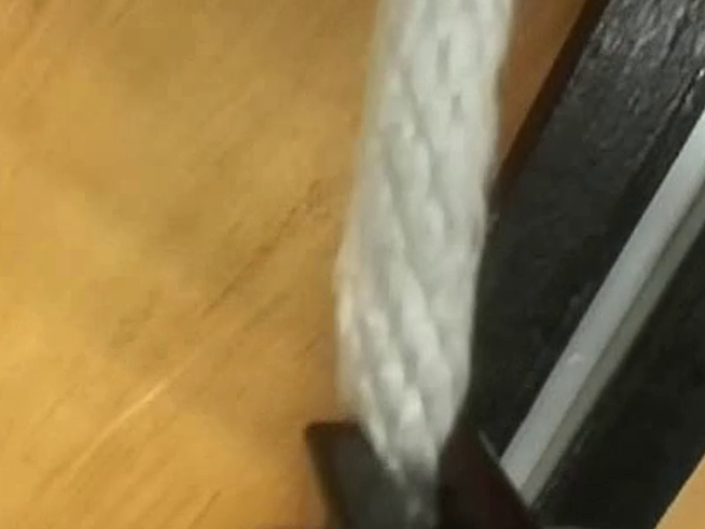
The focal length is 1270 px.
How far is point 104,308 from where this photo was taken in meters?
0.336

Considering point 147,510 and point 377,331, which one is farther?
point 147,510

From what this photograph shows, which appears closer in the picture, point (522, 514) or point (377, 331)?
point (522, 514)

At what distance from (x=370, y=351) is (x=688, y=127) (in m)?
0.121

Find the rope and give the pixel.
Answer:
[443,63]

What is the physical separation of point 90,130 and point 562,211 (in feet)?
0.394

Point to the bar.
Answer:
(667,44)

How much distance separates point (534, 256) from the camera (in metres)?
0.271

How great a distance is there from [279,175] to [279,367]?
54 mm

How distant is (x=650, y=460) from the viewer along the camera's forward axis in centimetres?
29.4

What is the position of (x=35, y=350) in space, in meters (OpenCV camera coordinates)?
(-0.087, 0.023, 0.340)

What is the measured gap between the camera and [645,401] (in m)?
0.288

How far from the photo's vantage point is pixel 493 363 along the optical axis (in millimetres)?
279

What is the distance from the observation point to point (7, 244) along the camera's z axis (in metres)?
0.327

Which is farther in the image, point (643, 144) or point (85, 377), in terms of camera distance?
point (85, 377)

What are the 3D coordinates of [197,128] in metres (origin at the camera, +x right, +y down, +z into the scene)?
(-0.039, -0.034, 0.318)

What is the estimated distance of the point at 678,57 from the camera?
25.9 cm

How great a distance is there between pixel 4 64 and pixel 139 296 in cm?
6.9

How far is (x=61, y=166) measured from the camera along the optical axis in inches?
12.61
